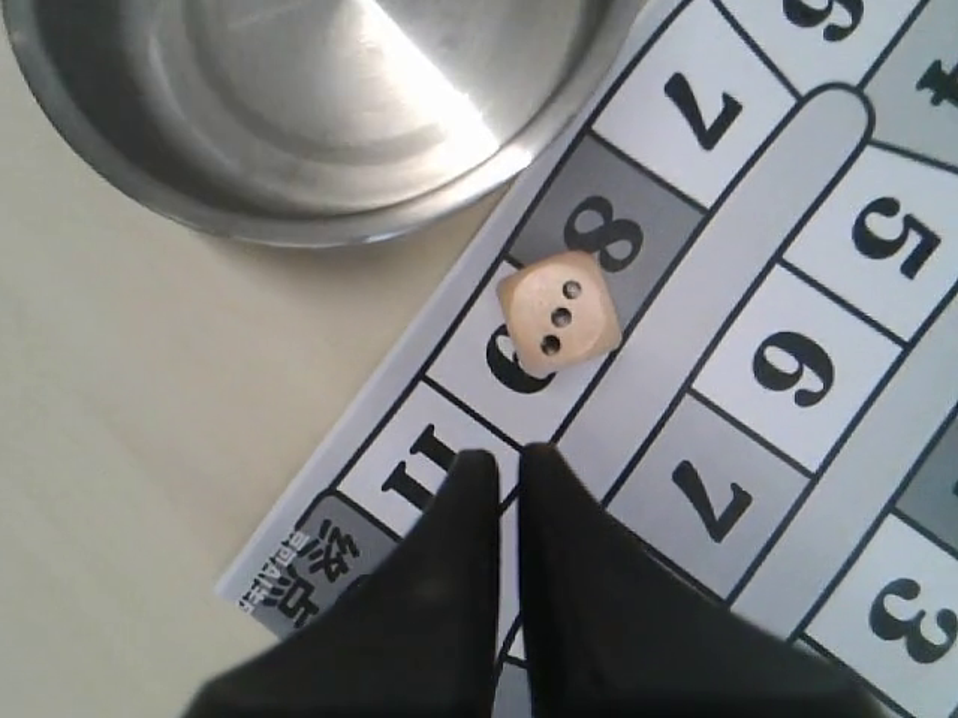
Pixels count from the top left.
**Question:** Is the width of the die above 0.01 m? True or false?
**Answer:** True.

**Question:** Can you tell me which is farther away, the steel bowl or the die?
**Answer:** The steel bowl.

